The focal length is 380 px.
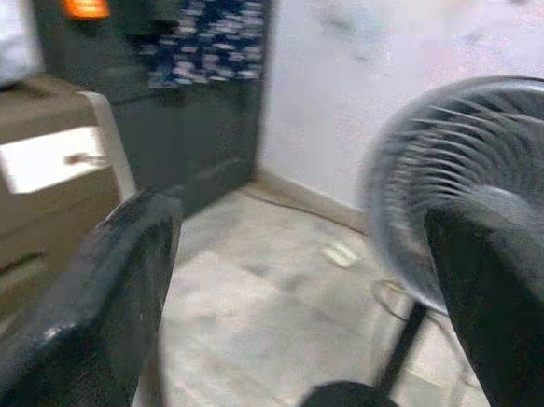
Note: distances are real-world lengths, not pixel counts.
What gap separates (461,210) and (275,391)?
0.907 metres

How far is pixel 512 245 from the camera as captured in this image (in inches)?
2.76

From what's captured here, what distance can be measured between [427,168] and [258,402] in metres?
0.705

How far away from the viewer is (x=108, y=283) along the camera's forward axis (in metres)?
0.061

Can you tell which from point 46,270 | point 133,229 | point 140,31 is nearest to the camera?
point 133,229

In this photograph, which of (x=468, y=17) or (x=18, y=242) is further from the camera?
(x=468, y=17)

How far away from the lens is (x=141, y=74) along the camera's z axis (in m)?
0.975

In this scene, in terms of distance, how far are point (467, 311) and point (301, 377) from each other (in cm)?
92.0

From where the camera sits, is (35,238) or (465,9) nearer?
(35,238)

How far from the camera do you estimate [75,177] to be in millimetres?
423

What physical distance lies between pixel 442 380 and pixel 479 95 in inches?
31.96

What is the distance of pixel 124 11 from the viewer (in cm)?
86.4

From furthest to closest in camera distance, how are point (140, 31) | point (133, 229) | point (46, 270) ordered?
point (140, 31), point (46, 270), point (133, 229)

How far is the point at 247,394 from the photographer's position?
2.868ft

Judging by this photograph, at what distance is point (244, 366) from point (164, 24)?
0.845 meters

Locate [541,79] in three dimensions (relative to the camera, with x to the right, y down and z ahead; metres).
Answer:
(0.244, -0.113, 0.339)

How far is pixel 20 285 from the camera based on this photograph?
396 millimetres

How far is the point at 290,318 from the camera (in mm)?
1045

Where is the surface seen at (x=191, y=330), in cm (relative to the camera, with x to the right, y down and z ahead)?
(-20.9, 33.0, 99.4)

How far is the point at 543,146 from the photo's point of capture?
13.45 inches

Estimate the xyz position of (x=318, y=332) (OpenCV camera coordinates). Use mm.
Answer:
(123, 344, 1013)

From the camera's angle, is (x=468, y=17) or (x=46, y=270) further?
(x=468, y=17)

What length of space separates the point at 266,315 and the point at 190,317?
0.668 feet
